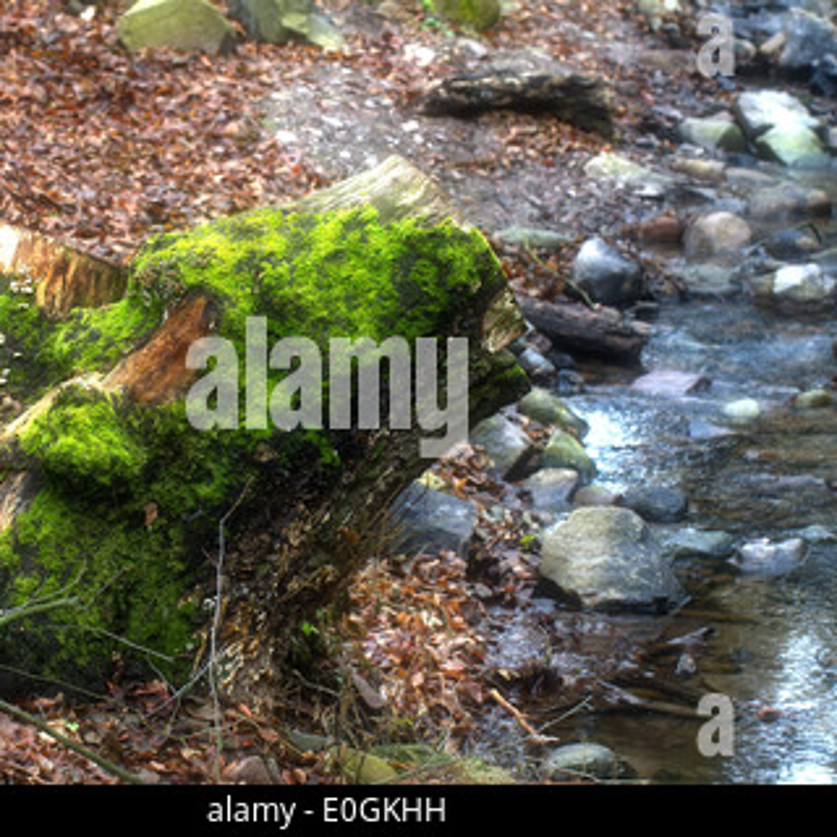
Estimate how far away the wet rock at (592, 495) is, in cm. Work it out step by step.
Opposite edges: (573, 496), (616, 495)
Physical span ≈ 28.7 cm
Span in the image = √((616 - 573)² + (496 - 495)²) = 43 px
Focal length ≈ 1160 px
Distance = focal length × physical span / span in the image = 1160 × 28.7 / 43 = 774.2 cm
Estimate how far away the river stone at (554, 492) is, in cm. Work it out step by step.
Opposite edges: (522, 485), (578, 485)
Physical span ≈ 37.6 cm
Span in the image = 578 - 522 = 56 px
Distance = focal length × physical span / span in the image = 1160 × 37.6 / 56 = 778.9 cm
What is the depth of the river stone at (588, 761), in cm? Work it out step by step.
Opposite edges: (541, 766), (624, 768)
Physical span ≈ 35.5 cm
Span in the image = √((624 - 541)² + (768 - 766)²) = 83 px
Distance = focal length × physical span / span in the image = 1160 × 35.5 / 83 = 496.1 cm
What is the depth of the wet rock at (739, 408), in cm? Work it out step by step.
Opposite edges: (723, 413), (760, 406)
Physical span ≈ 30.3 cm
Span in the image = √((760 - 723)² + (413 - 406)²) = 38 px
Distance = focal length × physical span / span in the image = 1160 × 30.3 / 38 = 924.9 cm
